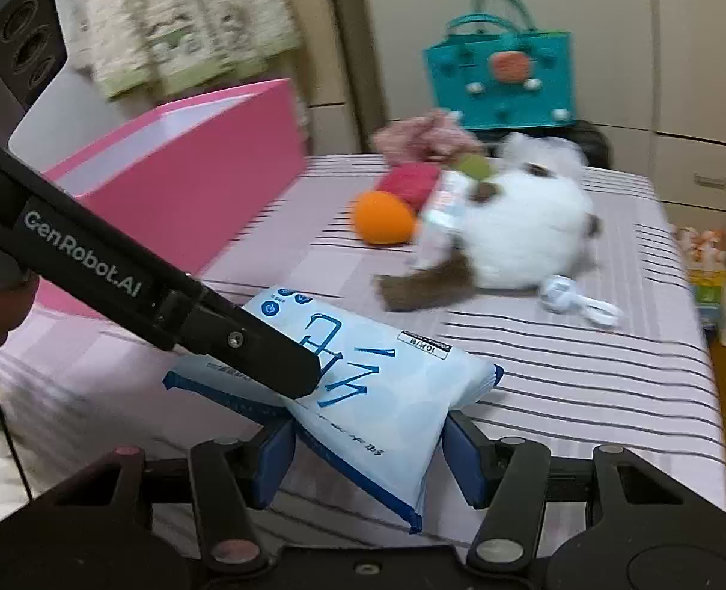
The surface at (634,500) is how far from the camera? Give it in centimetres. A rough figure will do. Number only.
7
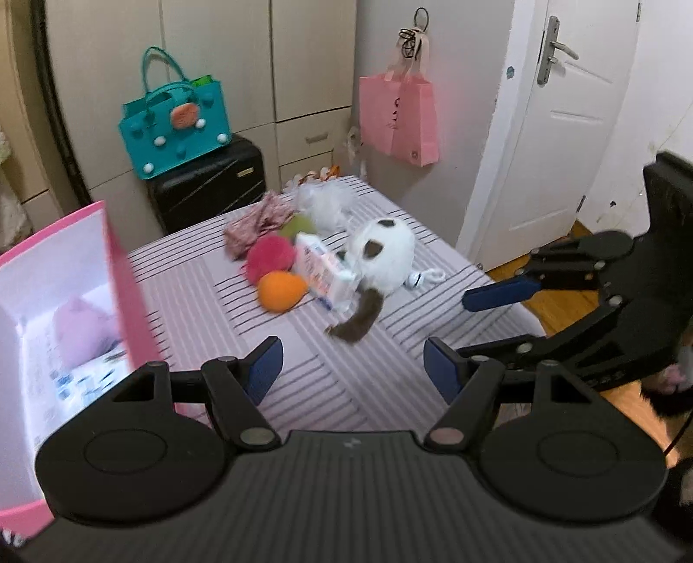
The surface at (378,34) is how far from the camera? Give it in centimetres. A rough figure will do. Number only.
95
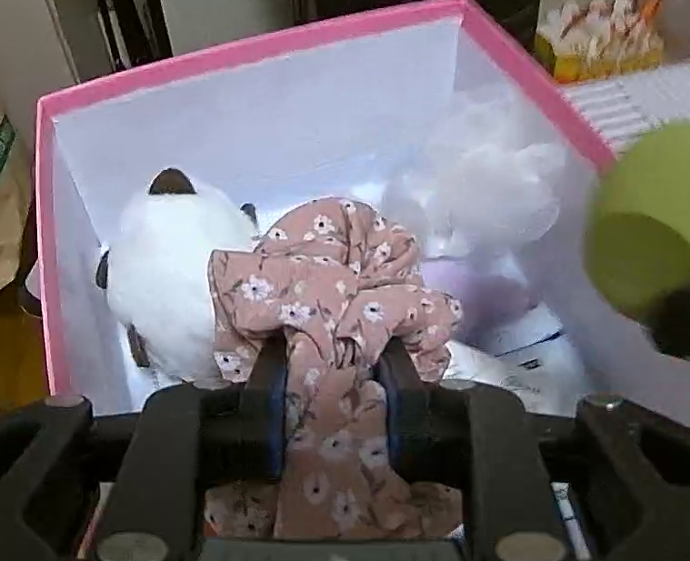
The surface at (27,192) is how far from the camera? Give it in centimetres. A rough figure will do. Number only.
101
